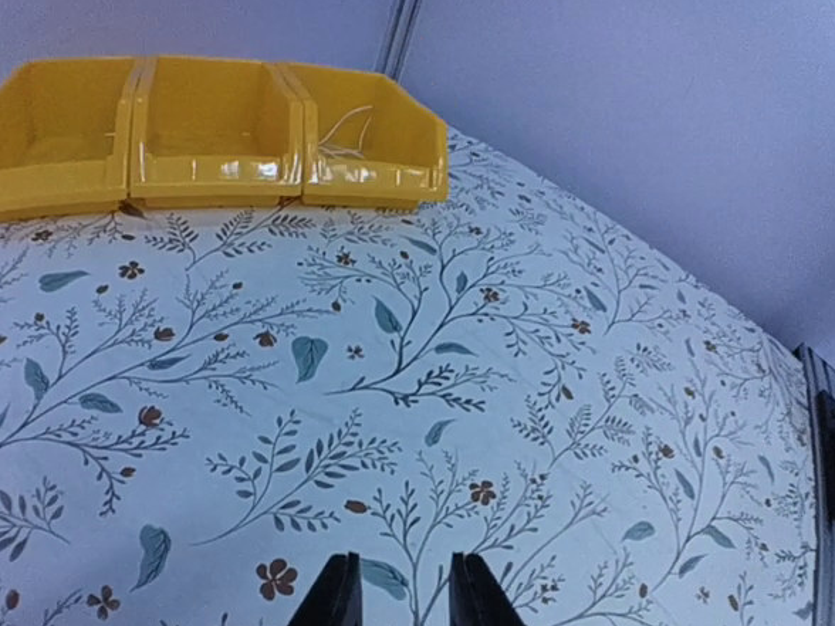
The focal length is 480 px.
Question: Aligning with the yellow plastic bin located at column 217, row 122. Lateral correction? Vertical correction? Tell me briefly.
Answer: Correction is 7.1 in to the left and 3.5 in up.

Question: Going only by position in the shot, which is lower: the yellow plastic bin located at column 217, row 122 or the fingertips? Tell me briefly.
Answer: The fingertips are lower in the shot.

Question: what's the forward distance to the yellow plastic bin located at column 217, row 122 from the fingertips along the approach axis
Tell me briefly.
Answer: Close to 15.5 in.

